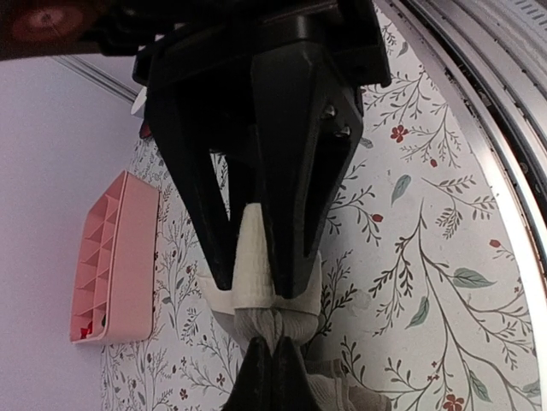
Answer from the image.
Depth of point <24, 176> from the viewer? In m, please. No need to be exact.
0.49
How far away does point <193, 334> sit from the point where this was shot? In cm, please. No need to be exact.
34
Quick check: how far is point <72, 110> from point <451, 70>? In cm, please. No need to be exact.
84
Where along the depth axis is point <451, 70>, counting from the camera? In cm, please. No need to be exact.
24
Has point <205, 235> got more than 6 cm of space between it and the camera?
yes
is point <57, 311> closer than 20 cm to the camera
no
